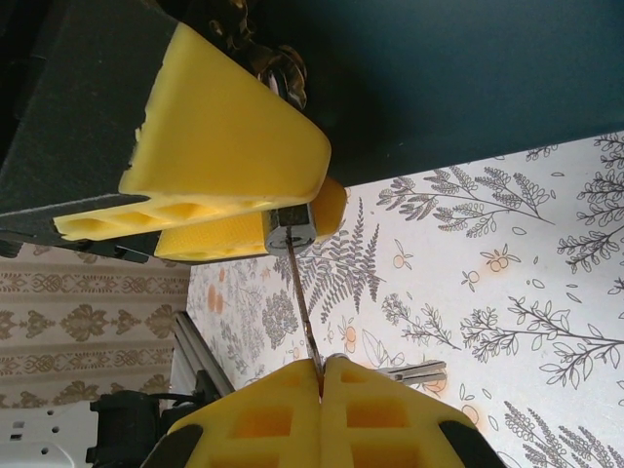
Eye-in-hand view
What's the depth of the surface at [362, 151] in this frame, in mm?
~106 millimetres

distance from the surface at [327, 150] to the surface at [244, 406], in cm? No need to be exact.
~5 centimetres

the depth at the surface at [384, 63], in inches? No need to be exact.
~3 inches

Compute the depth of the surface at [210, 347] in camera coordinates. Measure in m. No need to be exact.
~0.54 metres

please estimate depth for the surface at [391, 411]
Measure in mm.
~71 millimetres

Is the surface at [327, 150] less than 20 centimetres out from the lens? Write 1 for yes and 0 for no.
1

